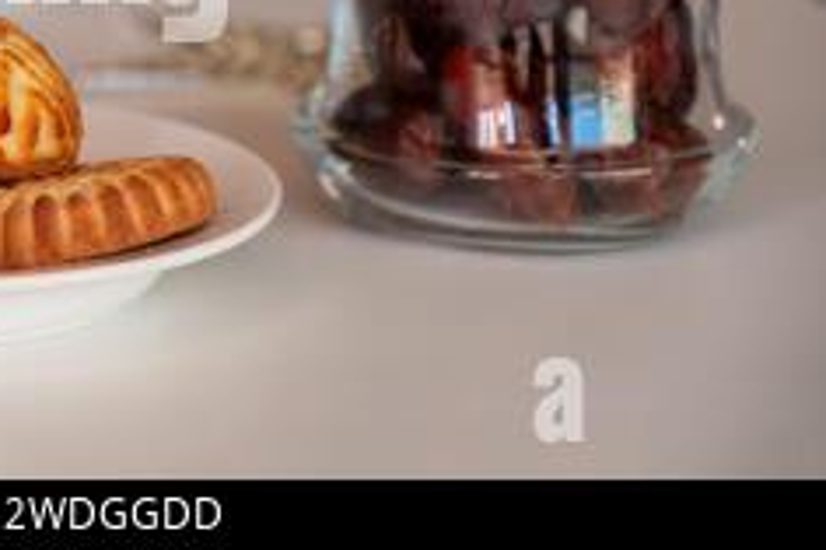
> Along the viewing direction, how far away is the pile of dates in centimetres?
Approximately 100.5 centimetres.
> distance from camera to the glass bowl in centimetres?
The camera is 100.9 centimetres from the glass bowl.
